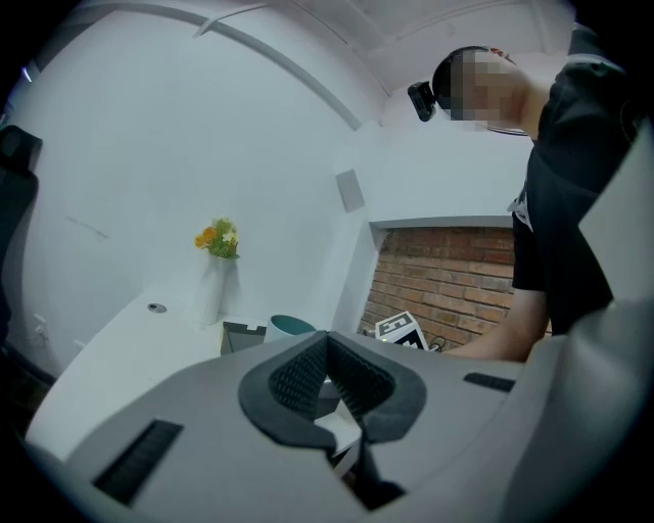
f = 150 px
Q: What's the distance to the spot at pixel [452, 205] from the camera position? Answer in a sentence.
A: It's roughly 517 mm from the lens.
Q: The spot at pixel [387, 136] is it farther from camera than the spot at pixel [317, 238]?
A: yep
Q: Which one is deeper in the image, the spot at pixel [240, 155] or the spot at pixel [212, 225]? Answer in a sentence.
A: My answer is the spot at pixel [240, 155].
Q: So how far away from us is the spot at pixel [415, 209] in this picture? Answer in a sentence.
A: That's 640 mm.
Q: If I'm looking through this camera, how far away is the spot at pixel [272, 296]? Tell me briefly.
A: Approximately 673 mm.
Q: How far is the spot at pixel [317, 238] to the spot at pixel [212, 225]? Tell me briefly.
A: About 495 mm.
